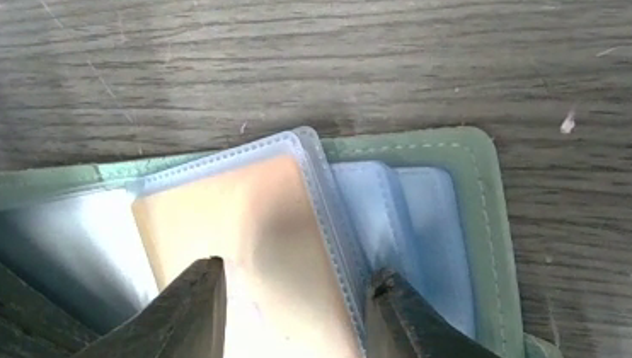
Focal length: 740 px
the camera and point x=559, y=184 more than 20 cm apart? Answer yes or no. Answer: No
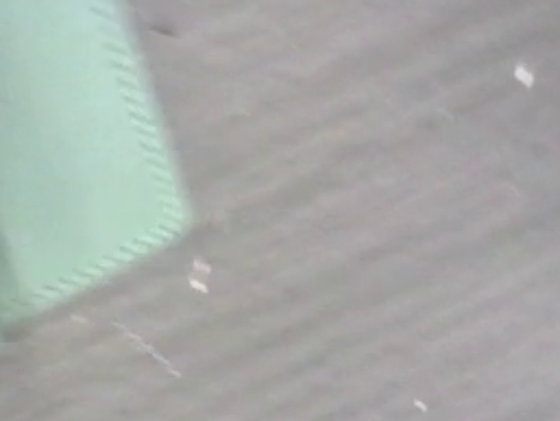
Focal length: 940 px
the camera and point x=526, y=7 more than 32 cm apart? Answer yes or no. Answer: No
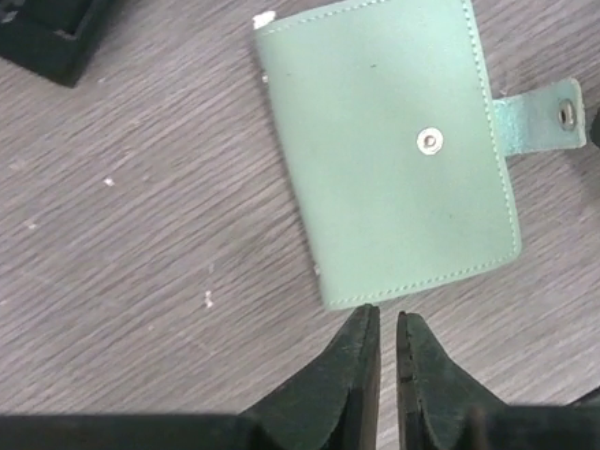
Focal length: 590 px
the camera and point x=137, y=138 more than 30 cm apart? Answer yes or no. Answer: No
